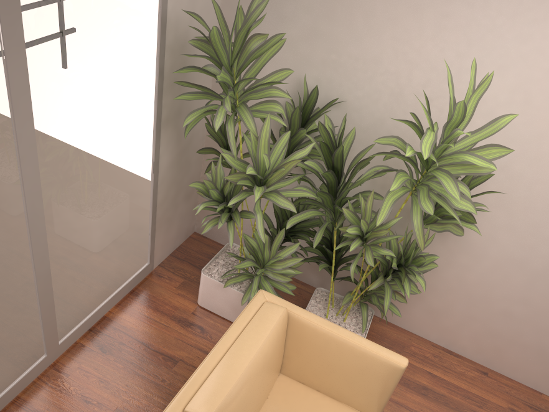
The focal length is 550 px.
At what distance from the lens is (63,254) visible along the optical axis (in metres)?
2.91

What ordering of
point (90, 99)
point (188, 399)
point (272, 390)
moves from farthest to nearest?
point (272, 390) > point (90, 99) > point (188, 399)

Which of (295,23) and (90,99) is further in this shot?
(295,23)

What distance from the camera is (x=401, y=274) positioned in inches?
121

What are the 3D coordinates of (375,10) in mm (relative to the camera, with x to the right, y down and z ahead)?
(543, -1050, 3122)

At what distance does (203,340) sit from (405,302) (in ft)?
4.51

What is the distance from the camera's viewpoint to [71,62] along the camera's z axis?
2.46 m

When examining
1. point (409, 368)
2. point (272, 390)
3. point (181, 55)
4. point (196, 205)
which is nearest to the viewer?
point (272, 390)

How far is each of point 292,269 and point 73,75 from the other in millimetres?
1626

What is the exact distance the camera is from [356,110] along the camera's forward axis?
3421mm

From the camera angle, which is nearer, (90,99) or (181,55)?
(90,99)

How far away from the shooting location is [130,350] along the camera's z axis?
3.41 m

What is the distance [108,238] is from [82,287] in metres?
0.33

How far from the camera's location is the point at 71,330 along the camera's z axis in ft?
10.7

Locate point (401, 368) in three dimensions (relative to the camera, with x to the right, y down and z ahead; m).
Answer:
(0.63, 0.80, 2.68)

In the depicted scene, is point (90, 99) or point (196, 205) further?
point (196, 205)

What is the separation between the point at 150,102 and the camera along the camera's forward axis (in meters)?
3.16

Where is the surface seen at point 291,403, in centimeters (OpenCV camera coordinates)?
(9, 105, 282)

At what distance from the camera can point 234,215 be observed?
3.22 meters

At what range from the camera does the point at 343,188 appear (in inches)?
124

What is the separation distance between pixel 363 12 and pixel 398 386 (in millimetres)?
2308

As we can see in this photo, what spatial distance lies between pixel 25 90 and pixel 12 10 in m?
0.31

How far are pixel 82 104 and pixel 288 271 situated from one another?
1447 millimetres
